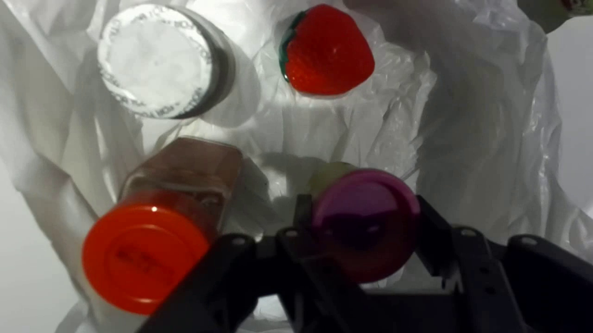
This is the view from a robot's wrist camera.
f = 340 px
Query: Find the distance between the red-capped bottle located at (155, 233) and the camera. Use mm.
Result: 110 mm
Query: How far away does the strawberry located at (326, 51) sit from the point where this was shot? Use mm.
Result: 164 mm
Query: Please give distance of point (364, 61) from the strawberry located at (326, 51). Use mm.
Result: 21 mm
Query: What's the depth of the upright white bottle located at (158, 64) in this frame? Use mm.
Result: 117 mm
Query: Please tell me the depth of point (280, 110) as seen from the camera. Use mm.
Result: 207 mm
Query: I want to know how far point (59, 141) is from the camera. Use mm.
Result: 146 mm
